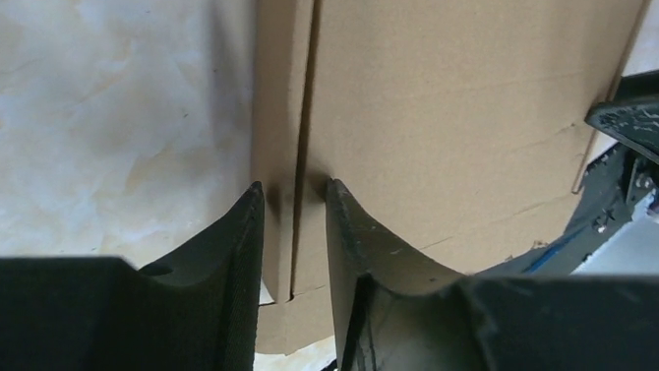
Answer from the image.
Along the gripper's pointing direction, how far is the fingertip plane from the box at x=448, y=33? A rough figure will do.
About 43 mm.

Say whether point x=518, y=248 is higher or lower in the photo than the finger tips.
Lower.

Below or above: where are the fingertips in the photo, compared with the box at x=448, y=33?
Below.

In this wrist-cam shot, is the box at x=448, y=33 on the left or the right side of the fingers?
Right.

